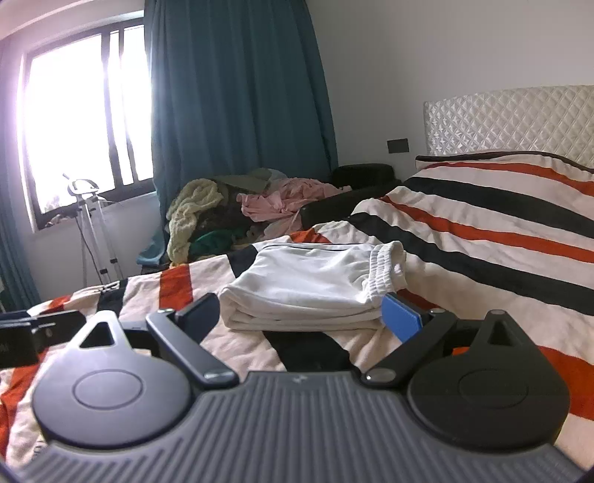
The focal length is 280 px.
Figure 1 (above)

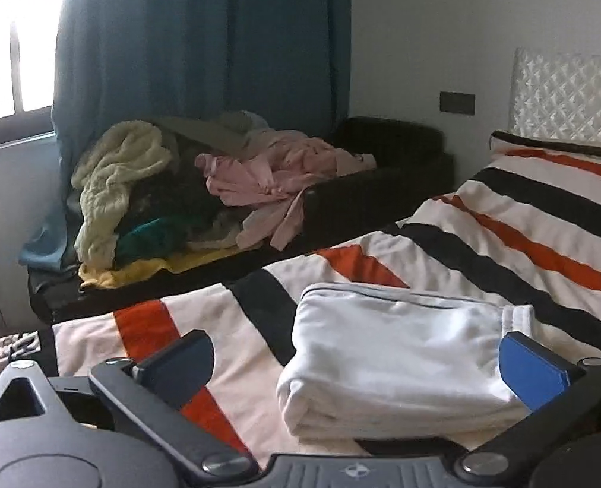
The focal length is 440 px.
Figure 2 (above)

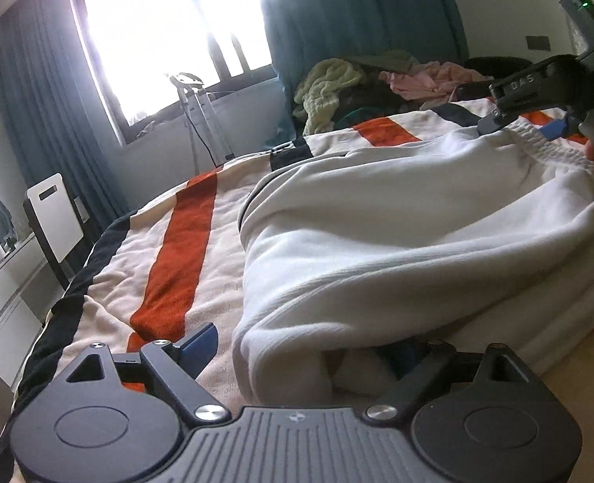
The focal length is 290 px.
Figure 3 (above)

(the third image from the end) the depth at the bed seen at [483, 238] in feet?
2.0

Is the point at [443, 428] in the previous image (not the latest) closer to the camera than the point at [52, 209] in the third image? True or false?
true

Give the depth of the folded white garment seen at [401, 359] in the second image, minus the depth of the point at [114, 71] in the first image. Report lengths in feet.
-2.9

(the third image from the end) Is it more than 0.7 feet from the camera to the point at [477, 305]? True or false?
true

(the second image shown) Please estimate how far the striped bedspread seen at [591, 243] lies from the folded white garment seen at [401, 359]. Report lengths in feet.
2.0

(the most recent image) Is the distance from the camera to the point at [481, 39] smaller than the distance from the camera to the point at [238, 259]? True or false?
false

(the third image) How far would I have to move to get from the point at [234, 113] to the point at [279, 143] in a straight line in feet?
1.3

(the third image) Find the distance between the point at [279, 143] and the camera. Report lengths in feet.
5.1

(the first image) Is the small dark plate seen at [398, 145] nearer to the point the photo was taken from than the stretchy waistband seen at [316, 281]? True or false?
false

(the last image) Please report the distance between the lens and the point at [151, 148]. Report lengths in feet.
5.4

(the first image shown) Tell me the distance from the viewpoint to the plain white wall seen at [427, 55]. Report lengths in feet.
3.6

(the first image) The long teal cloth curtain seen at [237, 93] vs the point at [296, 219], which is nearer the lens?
point at [296, 219]

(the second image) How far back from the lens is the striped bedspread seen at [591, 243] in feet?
2.8

